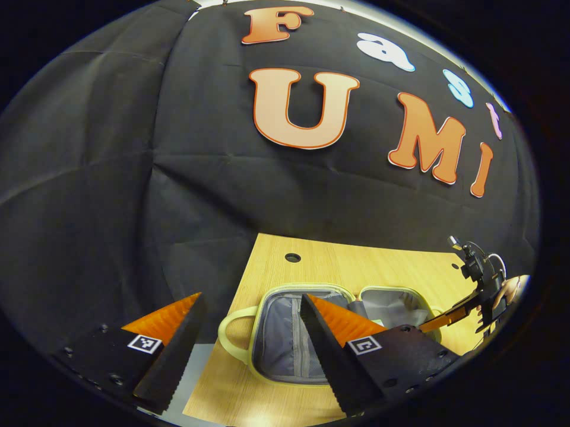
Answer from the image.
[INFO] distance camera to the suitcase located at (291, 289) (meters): 0.439
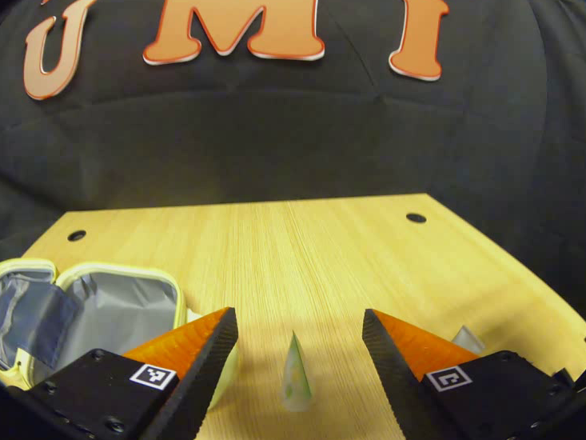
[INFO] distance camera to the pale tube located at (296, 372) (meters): 0.247
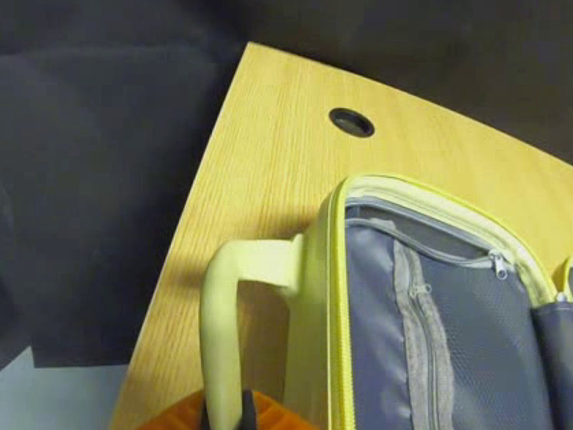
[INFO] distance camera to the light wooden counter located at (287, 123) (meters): 0.472
